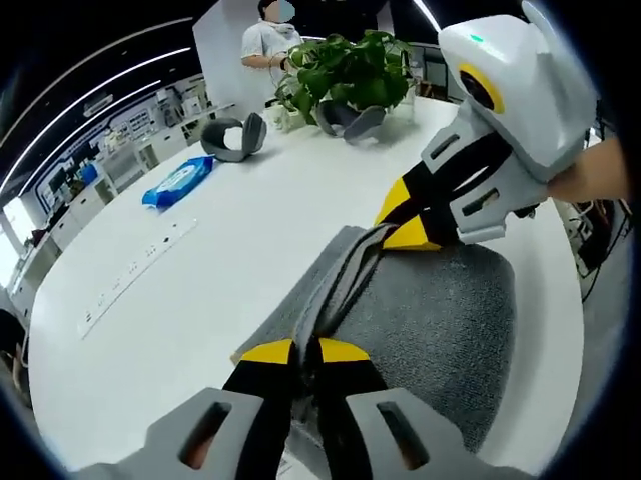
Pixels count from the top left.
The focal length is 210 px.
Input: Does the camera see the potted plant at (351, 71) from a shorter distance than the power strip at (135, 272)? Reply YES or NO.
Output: NO
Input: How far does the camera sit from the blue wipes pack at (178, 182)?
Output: ~14 inches
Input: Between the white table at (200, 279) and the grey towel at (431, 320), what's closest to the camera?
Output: the grey towel
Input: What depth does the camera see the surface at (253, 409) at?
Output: ~2 inches
